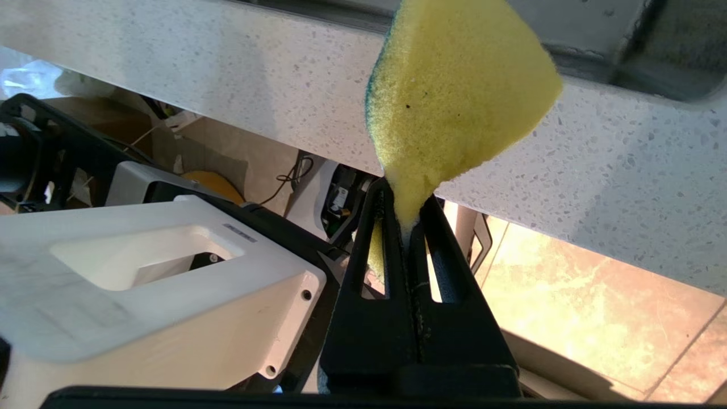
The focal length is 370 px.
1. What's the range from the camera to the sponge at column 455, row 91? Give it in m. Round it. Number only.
0.10
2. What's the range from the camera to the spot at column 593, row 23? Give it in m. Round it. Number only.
0.39
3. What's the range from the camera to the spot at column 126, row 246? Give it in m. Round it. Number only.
0.31
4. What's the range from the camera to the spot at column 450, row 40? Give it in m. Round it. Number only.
0.09
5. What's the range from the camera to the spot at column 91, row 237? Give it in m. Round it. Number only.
0.27
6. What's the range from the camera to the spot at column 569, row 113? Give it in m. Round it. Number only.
0.23
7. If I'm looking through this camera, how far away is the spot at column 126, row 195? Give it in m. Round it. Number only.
0.45
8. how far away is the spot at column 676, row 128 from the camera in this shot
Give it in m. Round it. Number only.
0.21
